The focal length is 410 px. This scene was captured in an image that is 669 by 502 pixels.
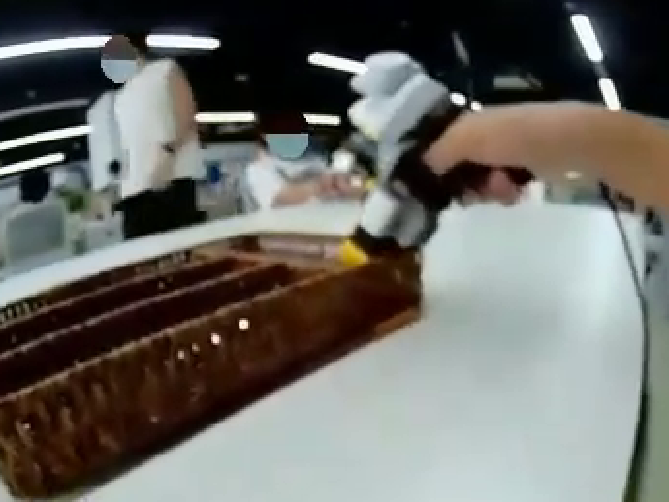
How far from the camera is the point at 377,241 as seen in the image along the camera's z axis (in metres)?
0.306

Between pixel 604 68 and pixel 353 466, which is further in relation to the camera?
pixel 604 68

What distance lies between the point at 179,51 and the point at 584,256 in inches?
168.88

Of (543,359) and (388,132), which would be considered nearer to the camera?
(543,359)

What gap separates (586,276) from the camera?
1.400 ft

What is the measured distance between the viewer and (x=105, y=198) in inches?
108.38

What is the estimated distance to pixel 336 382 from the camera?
0.224 m

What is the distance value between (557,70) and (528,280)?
4.861 m

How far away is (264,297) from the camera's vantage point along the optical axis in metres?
0.228

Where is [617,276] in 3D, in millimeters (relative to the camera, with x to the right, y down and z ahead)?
(357, 10, 432)

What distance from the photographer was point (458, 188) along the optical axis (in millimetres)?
293

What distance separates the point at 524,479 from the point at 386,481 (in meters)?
0.057

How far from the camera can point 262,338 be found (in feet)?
0.737

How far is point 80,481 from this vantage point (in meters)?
0.138

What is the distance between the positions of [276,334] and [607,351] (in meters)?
0.227

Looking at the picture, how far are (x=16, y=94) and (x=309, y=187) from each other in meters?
3.935

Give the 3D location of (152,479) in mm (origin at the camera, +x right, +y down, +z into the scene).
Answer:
(-80, 94, 143)

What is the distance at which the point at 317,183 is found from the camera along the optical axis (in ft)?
5.221

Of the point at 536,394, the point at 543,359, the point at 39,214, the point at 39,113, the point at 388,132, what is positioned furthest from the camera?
the point at 39,113

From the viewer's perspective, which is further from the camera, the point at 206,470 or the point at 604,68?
the point at 604,68

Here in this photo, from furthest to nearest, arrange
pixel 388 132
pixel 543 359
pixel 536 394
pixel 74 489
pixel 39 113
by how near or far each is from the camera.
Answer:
pixel 39 113, pixel 388 132, pixel 543 359, pixel 536 394, pixel 74 489

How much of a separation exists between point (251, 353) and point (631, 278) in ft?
1.548

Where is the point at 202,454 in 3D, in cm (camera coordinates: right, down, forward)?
(-6.0, 9.0, 16.2)
